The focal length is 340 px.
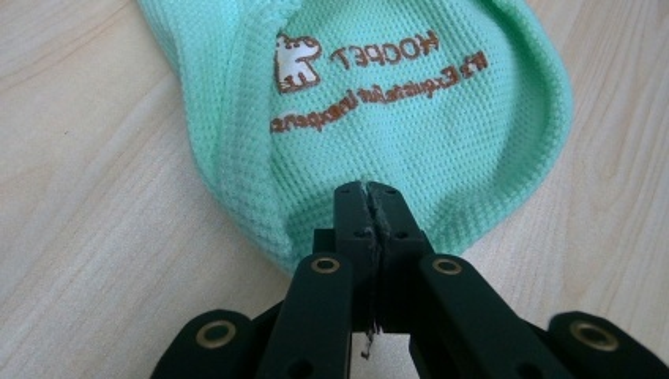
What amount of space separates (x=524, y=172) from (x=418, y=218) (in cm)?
5.2

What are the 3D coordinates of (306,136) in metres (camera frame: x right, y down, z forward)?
(-0.008, -0.016, 0.101)

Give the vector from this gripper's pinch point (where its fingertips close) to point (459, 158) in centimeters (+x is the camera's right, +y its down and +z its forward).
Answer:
(3.2, -1.8, 0.1)

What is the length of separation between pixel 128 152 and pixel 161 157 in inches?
0.40

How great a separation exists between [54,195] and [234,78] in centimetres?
6.5

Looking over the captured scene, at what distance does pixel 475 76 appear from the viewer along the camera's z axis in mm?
128

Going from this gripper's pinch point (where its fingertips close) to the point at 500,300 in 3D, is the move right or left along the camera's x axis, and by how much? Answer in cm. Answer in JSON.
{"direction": "right", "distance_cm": 1.9}

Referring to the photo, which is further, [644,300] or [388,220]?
[644,300]

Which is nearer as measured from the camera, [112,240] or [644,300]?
[112,240]

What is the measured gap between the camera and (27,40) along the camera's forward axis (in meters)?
0.11

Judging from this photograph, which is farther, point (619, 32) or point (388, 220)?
point (619, 32)

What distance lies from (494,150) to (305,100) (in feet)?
0.24

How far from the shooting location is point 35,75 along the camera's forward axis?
11.1 centimetres

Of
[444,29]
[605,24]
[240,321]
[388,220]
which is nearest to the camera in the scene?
[240,321]

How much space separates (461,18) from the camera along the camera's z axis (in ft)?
0.41

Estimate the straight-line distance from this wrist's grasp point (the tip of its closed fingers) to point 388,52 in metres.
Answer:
0.06

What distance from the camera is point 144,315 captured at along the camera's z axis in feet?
0.32

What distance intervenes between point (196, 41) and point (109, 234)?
63 mm

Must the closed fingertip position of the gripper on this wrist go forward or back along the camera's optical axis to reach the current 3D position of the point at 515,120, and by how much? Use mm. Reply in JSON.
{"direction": "forward", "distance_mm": 18}

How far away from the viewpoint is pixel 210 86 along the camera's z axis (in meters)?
0.10

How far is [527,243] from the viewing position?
123mm

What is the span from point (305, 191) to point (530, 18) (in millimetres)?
113

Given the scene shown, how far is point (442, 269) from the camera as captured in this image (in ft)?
0.23

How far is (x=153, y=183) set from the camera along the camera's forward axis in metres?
0.11

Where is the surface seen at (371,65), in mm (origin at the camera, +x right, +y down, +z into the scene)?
(12, -41, 113)

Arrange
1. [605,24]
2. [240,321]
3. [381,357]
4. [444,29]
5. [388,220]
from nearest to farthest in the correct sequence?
[240,321], [388,220], [381,357], [444,29], [605,24]

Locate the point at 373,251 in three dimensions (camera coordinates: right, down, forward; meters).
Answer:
(0.008, 0.013, 0.073)
